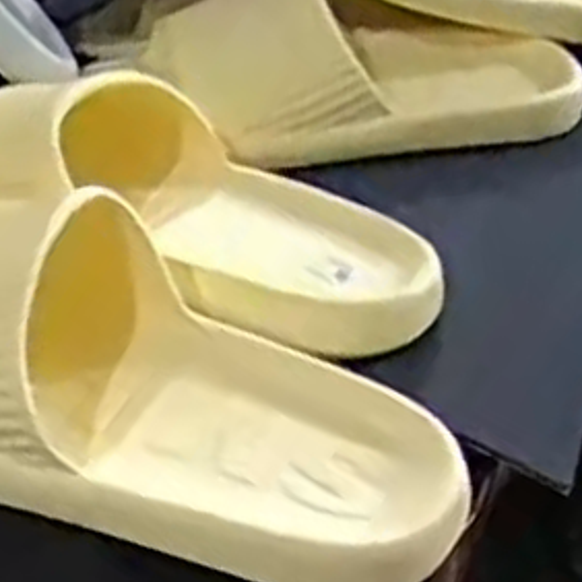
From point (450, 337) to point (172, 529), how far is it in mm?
289

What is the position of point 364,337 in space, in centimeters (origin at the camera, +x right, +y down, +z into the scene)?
(2.7, 1.7, 51.0)

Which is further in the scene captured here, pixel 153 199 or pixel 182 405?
pixel 153 199

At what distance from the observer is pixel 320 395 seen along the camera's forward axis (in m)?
0.48

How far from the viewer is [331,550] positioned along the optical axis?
423mm

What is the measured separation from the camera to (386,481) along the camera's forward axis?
17.70 inches

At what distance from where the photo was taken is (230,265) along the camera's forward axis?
1.875 feet

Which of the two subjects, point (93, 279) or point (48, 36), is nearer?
point (93, 279)

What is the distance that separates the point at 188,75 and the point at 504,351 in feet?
0.70

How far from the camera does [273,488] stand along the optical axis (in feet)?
1.49

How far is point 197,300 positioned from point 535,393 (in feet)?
0.81

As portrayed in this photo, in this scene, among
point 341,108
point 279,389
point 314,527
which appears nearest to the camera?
point 314,527

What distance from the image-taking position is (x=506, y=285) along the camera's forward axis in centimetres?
68.7

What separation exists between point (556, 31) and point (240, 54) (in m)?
0.17

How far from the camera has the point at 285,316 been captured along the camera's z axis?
0.51 metres

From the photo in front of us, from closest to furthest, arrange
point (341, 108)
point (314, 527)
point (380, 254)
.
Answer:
point (314, 527)
point (380, 254)
point (341, 108)

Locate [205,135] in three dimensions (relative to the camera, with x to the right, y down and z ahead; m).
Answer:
(-0.037, -0.067, 0.583)

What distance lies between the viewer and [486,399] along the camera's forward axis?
692 millimetres

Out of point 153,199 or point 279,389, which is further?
point 153,199

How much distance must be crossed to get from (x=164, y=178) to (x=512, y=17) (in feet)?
0.76

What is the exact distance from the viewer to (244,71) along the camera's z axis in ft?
2.21

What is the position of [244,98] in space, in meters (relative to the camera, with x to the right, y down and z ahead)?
(-0.023, -0.095, 0.675)

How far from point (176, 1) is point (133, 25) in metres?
0.03
